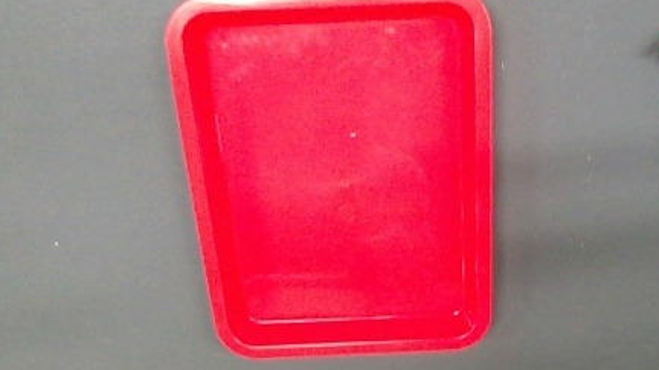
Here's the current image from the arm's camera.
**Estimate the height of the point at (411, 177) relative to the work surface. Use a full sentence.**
Measured up from the work surface, the point at (411, 177) is at 0.0 cm.

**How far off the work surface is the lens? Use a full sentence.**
The lens's height over the work surface is 52.7 cm.

